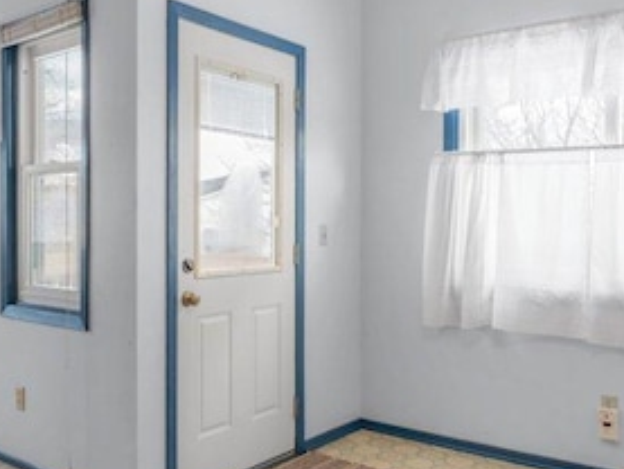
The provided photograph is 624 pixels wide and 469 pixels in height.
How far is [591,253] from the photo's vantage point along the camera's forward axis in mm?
3327

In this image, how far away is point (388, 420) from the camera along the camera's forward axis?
407 centimetres

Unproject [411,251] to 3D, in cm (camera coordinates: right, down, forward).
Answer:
(55, 9, 395)

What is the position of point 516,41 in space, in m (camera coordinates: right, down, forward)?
(1.01, -0.96, 3.51)

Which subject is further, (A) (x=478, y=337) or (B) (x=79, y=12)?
(A) (x=478, y=337)

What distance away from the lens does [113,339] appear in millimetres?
2942

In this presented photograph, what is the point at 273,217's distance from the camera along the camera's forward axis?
3.56 m

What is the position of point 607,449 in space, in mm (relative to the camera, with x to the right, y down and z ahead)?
(1383, 1010, 3374)

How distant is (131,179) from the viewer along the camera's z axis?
113 inches

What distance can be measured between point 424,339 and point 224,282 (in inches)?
49.6

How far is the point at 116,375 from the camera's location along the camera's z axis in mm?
2936

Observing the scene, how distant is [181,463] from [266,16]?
84.4 inches

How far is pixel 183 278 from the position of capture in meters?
3.07

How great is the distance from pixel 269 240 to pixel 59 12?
1443 mm

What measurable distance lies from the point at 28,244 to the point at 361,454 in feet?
6.68

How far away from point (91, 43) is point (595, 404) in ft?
9.36

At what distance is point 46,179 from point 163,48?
978 mm

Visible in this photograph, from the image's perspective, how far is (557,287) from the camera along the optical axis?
135 inches

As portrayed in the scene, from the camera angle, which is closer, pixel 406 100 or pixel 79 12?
pixel 79 12

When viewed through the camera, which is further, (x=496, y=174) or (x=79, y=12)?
(x=496, y=174)

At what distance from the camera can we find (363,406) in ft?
13.7
